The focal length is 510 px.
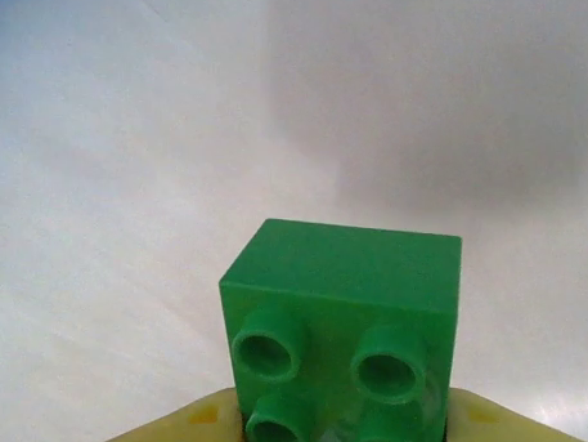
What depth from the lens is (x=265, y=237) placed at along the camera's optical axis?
0.270 ft

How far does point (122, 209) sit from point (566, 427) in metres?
0.14

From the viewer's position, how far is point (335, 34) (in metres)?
0.13

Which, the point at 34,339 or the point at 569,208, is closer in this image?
the point at 569,208

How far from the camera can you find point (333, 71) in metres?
0.13

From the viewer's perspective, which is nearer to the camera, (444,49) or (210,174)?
(444,49)

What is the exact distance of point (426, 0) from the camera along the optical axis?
4.57 inches

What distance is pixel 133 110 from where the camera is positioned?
0.15 m

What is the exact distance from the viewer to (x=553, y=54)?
108mm

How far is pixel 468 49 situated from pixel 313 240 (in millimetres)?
66

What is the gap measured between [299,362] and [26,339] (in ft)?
0.56

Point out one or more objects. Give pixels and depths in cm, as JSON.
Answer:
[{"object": "green brick", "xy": [340, 364], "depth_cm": 7.2}]

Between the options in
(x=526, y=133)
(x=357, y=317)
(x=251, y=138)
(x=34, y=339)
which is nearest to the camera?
(x=357, y=317)

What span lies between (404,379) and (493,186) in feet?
0.23

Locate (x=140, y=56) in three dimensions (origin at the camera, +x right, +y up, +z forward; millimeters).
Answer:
(-44, 47, 149)

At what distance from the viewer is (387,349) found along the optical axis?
0.06 m

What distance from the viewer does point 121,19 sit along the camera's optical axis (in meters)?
0.15

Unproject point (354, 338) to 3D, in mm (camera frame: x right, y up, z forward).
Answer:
(8, -16, 69)
